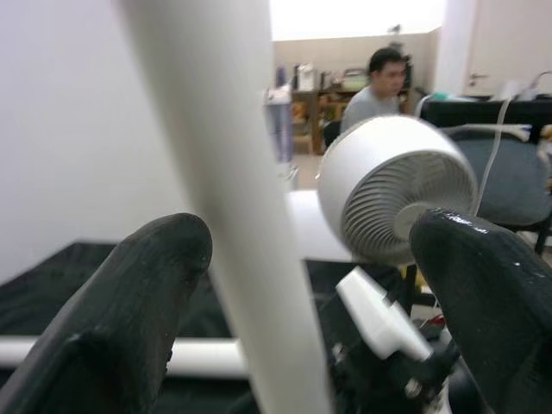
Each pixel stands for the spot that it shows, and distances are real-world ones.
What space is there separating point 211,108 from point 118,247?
38 mm

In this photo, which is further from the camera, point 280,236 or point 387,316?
point 387,316

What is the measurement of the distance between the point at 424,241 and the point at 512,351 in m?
0.036

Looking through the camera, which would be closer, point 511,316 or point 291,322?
point 511,316

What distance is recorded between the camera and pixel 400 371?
146 mm

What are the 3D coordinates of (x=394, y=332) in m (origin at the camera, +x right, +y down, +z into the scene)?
(0.048, 0.053, 0.145)

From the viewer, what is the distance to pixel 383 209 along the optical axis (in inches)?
24.41

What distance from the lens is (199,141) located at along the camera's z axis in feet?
0.290

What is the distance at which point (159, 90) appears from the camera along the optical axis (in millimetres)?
83

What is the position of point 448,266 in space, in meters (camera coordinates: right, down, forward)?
(0.040, 0.015, 0.082)

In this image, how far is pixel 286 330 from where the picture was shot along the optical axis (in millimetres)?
121

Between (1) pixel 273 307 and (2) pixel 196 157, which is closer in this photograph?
(2) pixel 196 157

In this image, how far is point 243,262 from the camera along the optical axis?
0.345 ft

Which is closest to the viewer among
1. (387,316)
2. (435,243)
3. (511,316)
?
(511,316)

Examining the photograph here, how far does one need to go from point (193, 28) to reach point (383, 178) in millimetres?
557

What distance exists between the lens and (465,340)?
0.252 ft

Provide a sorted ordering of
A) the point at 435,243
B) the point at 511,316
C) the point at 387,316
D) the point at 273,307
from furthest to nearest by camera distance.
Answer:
the point at 387,316 → the point at 273,307 → the point at 435,243 → the point at 511,316

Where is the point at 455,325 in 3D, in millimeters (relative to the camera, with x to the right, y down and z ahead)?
(41, 28, 81)

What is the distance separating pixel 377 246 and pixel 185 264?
1.976 ft

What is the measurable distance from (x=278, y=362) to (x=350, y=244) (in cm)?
53.7

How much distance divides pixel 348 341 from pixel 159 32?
136mm

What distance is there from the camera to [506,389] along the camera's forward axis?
0.215 ft

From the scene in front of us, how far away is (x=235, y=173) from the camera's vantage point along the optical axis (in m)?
0.094
